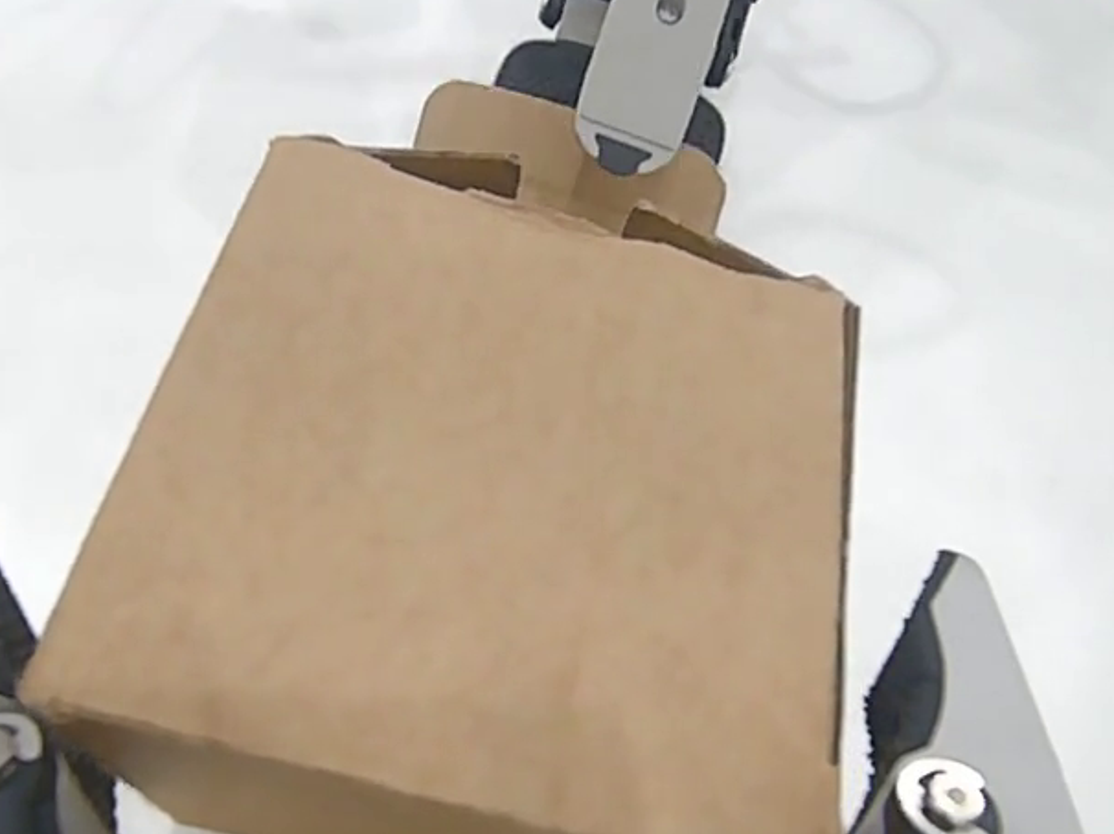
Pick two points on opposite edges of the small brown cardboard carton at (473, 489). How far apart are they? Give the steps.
True span: about 7.9 cm
Endpoints: (147, 410), (843, 580)
Span in pixels = sqrt((843 - 147)^2 + (580 - 410)^2) = 716 px
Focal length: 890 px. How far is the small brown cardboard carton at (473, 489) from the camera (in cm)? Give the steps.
Distance from the camera = focal length * true span / span in pixels = 890 * 7.9 / 716 = 9.8 cm
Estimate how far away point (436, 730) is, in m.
0.08
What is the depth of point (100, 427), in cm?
18.0
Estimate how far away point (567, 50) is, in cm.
20.4
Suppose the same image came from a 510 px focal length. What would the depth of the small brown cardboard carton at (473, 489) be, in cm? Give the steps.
Distance from the camera = focal length * true span / span in pixels = 510 * 7.9 / 716 = 5.6 cm
